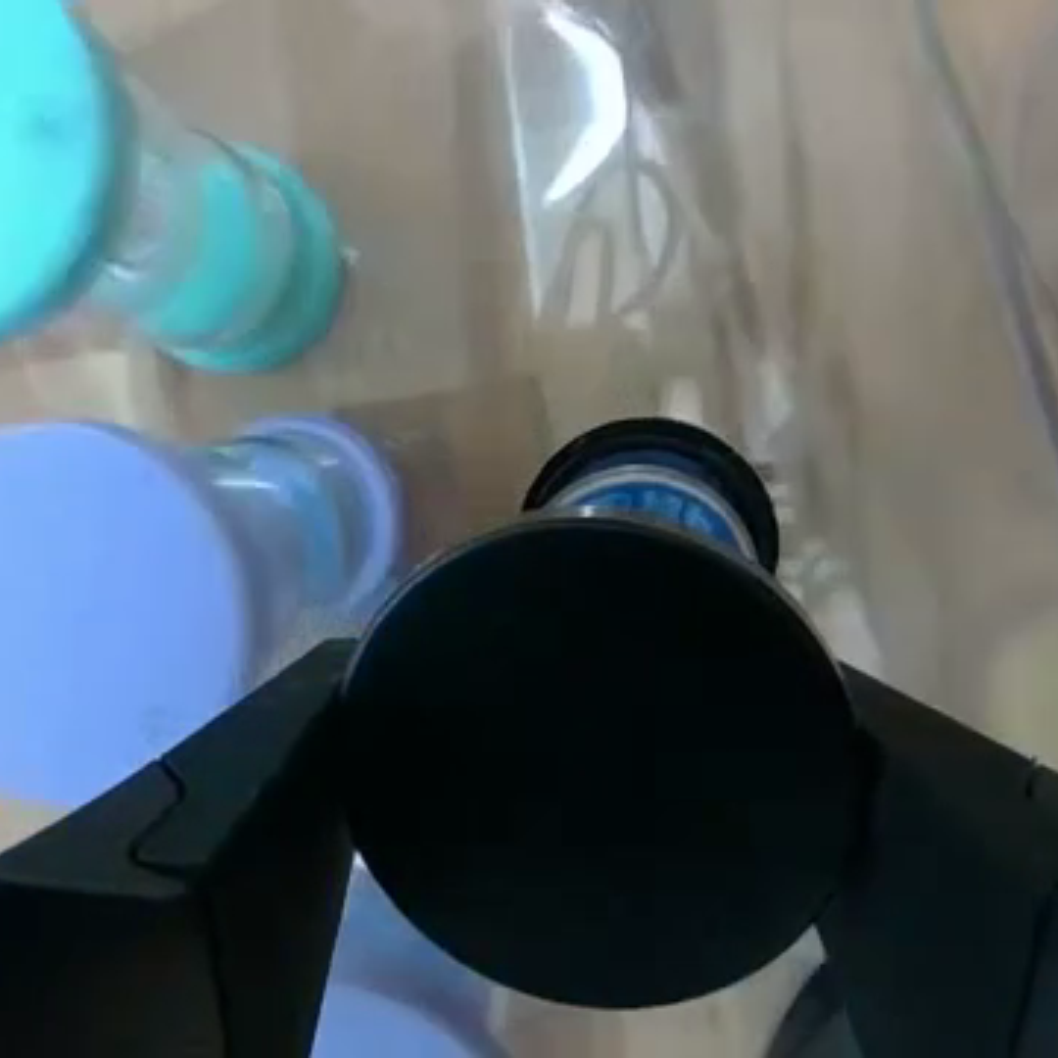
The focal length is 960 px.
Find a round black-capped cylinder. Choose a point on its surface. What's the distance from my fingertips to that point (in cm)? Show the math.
Where the fingertips would meet: pixel (561, 702), depth ≈ 11.0 cm
Round black-capped cylinder: pixel (595, 730), depth ≈ 8.1 cm
Forward = object depth − fingertip depth = 8.1 − 11.0 = -2.9 cm
Right of the fingertips ≈ 0.0 cm
Down from the fingertips ≈ -0.2 cm
Straight-line distance = √(forward² + right² + down²) = √((-2.9)² + 0.0² + (-0.2)²) = 2.9 cm
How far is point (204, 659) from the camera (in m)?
0.104
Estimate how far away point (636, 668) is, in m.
0.080
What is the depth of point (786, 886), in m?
0.081
